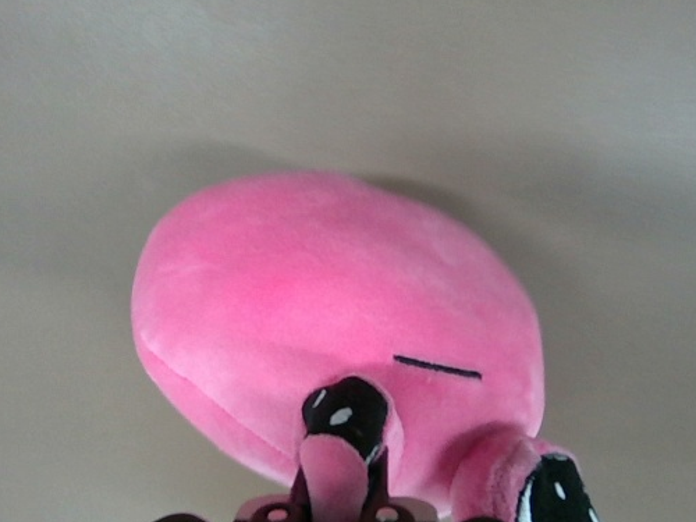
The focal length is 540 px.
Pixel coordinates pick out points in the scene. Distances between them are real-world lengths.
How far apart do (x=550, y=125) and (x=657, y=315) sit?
142 millimetres

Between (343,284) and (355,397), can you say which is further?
(343,284)

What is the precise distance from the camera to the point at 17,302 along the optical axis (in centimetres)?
34.3

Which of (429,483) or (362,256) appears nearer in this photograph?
(429,483)

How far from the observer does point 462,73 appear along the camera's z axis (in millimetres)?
290

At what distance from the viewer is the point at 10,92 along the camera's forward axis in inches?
11.94

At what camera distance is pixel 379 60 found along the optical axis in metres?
0.290

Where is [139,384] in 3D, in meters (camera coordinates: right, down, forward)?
(-0.137, 0.082, 0.358)

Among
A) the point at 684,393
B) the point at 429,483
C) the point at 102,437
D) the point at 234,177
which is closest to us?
the point at 429,483

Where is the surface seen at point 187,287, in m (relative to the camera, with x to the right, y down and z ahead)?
(-0.059, 0.010, 0.202)

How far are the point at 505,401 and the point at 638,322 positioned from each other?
7.57 inches

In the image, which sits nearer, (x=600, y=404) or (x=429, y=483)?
(x=429, y=483)

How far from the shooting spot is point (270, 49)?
0.954 feet

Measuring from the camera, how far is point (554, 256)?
32.0cm

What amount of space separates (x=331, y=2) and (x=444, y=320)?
0.181 m

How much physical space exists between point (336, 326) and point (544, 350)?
8.15 inches

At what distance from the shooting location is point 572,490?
0.158 metres

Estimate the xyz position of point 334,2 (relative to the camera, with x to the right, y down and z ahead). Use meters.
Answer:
(-0.006, -0.132, 0.282)

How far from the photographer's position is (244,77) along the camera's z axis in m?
0.296

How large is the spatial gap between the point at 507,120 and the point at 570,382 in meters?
0.176

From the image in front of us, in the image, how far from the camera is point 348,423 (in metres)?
0.140

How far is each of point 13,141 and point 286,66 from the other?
158 millimetres

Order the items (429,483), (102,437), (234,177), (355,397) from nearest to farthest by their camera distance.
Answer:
1. (355,397)
2. (429,483)
3. (234,177)
4. (102,437)
